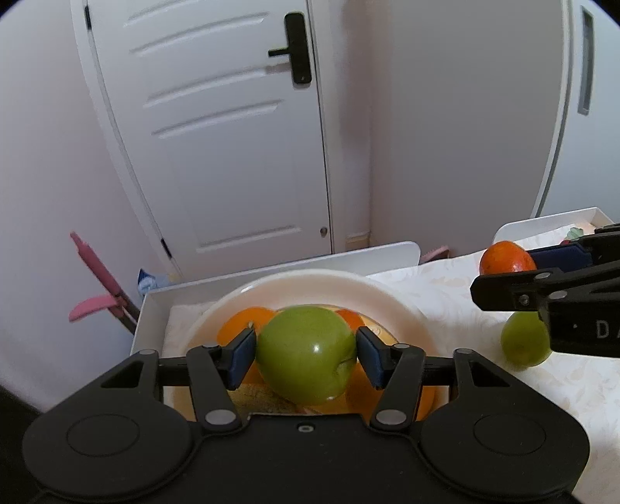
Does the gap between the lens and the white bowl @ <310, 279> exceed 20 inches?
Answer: no
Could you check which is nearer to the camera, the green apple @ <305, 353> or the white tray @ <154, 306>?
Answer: the green apple
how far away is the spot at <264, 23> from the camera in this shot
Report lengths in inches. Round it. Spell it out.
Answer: twenty-eight inches
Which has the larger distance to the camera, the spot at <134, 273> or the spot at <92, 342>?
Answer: the spot at <134, 273>
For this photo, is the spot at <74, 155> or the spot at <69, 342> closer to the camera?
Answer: the spot at <69, 342>
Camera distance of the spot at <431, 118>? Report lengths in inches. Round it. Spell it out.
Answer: twenty-four inches
